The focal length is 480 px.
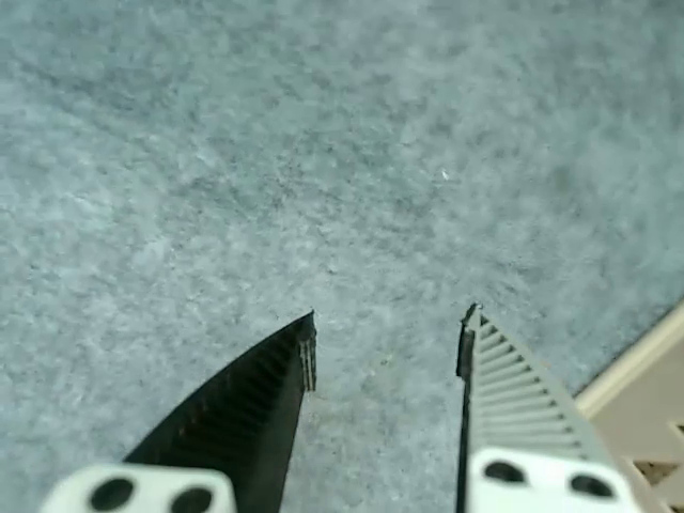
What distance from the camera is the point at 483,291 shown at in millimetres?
152

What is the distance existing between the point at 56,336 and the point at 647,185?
187 millimetres

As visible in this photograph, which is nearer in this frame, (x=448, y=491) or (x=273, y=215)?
(x=273, y=215)

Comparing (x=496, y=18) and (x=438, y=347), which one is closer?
(x=496, y=18)

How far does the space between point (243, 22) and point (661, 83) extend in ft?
0.38

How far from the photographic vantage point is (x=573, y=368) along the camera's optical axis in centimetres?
16.2

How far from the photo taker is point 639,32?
0.13 m

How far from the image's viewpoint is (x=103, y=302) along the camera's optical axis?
15.1cm

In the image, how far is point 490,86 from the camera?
0.13m

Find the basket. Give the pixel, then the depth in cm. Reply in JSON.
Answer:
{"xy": [652, 386], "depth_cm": 15.2}

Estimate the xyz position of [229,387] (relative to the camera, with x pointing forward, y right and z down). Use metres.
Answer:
(0.099, -0.023, 0.026)

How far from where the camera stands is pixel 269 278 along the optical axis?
0.490 feet

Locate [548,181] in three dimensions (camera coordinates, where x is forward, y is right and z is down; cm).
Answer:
(14.2, 6.1, -2.3)

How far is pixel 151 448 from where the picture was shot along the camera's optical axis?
80 millimetres

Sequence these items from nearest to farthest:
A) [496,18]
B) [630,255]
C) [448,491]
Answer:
[496,18]
[630,255]
[448,491]

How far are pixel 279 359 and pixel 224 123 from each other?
0.07 m

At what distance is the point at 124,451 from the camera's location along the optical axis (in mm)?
168

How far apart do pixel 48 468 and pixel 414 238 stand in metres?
0.15
